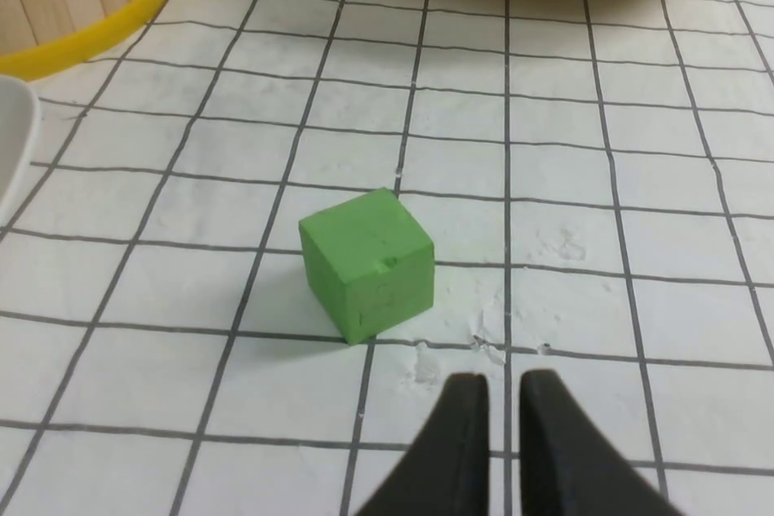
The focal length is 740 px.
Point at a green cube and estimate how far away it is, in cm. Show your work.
Pixel: (366, 263)
Edge pixels: (340, 203), (401, 322)
Size in pixels = sqrt((401 - 340)^2 + (322 - 203)^2) = 134 px
Real size: about 4.7 cm
Distance = focal length * real size / size in pixels = 740 * 4.7 / 134 = 26.0 cm
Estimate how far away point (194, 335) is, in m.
0.26
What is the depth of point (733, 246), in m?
0.31
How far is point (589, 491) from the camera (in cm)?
8.0
